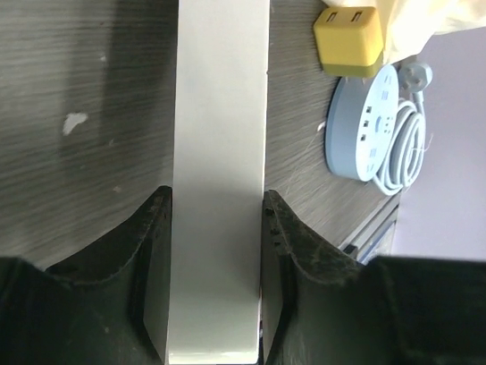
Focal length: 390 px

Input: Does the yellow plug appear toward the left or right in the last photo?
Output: Right
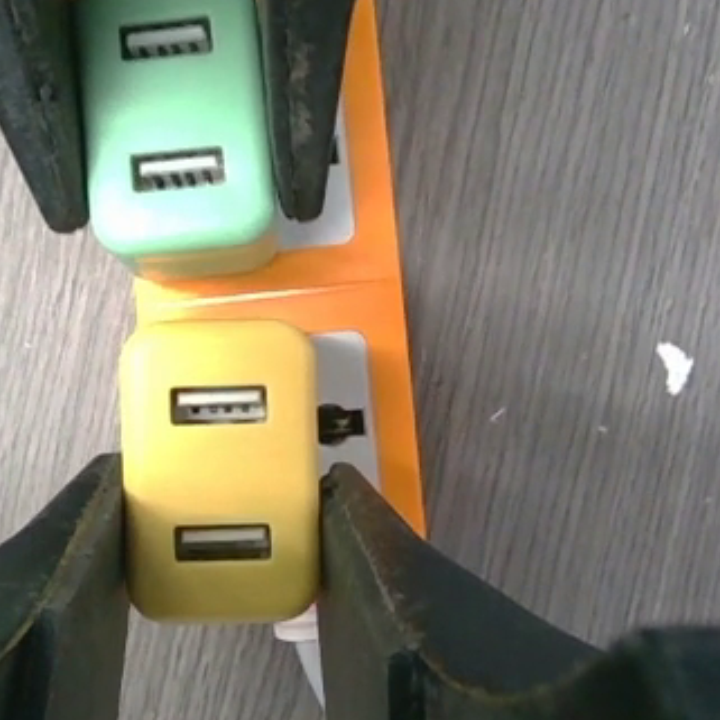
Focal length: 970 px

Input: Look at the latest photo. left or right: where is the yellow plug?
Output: Left
